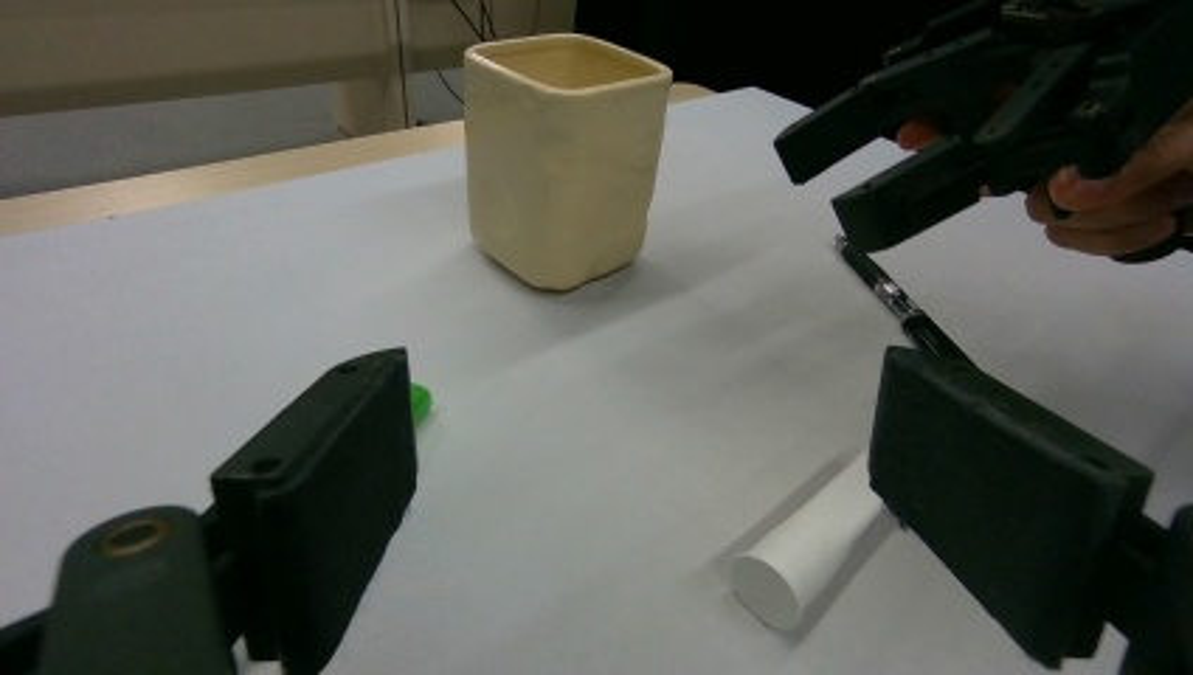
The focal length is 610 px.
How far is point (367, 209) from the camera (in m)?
0.391
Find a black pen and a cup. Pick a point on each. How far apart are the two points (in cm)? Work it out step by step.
Black pen: at (927, 333), depth ≈ 32.9 cm
Cup: at (564, 94), depth ≈ 26.2 cm
Gap across the image ≈ 21.8 cm
Depth gap = 32.9 - 26.2 = 6.7 cm
Distance = √(gap across the image² + depth gap²) = √(21.8² + 6.7²) = 22.8 cm
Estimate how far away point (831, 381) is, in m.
0.306
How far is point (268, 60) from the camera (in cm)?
156.2
